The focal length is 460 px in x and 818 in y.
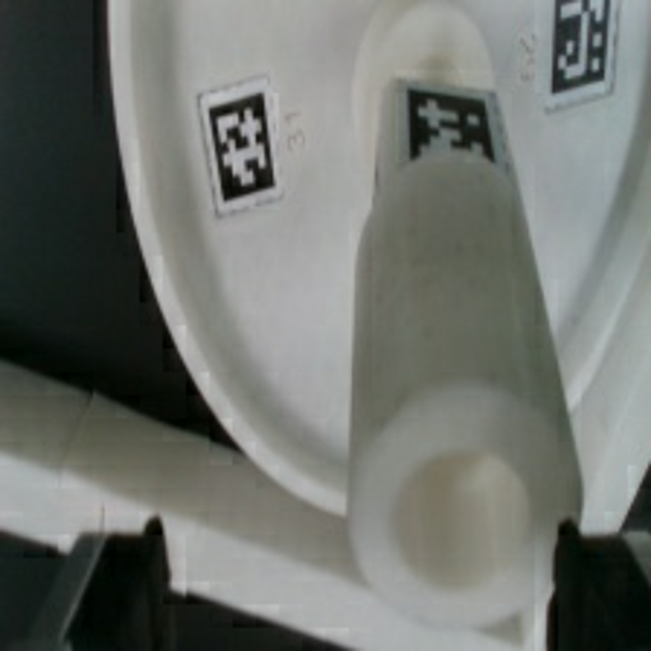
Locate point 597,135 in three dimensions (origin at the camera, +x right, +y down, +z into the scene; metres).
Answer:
(0.101, -0.039, 0.174)

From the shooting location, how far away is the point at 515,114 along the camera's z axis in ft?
0.557

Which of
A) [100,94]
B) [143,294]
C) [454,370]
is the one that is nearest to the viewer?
[454,370]

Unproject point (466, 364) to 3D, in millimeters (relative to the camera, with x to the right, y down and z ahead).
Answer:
(22, 4, 74)

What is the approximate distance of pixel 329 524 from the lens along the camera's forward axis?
195 millimetres

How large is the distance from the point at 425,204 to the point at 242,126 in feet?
0.294

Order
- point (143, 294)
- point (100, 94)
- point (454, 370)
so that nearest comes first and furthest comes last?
point (454, 370) < point (100, 94) < point (143, 294)

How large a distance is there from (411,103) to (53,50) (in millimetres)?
122

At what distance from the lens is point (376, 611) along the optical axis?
19.5 cm

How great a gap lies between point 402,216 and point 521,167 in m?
0.102

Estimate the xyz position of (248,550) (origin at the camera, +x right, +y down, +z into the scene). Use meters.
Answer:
(-0.032, 0.052, 0.183)

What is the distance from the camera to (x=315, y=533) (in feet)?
0.629

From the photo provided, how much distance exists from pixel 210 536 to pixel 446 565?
0.372ft

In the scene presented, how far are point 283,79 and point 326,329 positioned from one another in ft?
0.190

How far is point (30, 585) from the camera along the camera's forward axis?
0.216 meters

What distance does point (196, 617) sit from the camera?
0.747ft

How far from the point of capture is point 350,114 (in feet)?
0.542

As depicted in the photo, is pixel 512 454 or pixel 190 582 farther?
pixel 190 582

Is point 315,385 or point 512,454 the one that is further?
point 315,385

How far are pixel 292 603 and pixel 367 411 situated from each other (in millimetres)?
126

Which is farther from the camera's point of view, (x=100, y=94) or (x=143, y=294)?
(x=143, y=294)

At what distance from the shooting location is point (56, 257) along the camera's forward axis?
0.174 m

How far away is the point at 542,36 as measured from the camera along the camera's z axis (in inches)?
6.44
